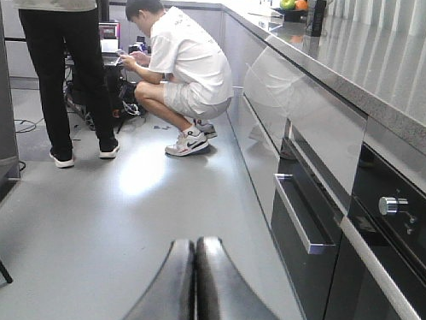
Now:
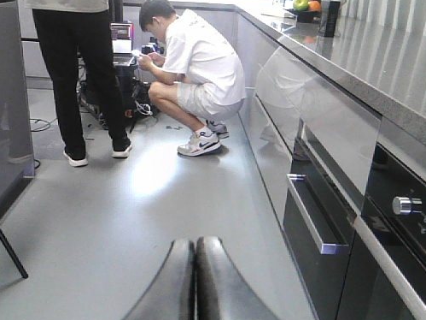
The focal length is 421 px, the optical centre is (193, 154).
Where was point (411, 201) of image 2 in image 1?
[397, 201]
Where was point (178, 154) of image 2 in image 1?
[166, 154]
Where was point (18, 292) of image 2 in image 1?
[2, 297]
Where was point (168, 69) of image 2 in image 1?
[154, 69]
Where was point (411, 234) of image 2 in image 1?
[397, 235]
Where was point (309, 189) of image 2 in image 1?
[296, 189]
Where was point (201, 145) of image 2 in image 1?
[188, 145]
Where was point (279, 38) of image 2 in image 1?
[267, 38]
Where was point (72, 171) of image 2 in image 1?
[58, 172]
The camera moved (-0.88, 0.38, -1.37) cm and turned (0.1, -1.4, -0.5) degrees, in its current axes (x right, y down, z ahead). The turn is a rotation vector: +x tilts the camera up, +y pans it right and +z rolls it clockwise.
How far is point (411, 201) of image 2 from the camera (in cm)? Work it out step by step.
Match in image 1: (397, 201)
Lens distortion: small
Without the rotation = (397, 201) rotated by (-0.1, 1.4, 0.5) degrees = (409, 204)
Shift in y = 204 - 201 = 3 px, too small to triangulate
Depth ≈ 74.8 cm
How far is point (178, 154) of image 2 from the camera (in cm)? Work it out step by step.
Match in image 1: (166, 154)
Lens distortion: small
Without the rotation = (166, 154) rotated by (-0.1, 1.4, 0.5) degrees = (176, 155)
Shift in x = 176 - 178 = -2 px, too small to triangulate
Depth ≈ 268.6 cm
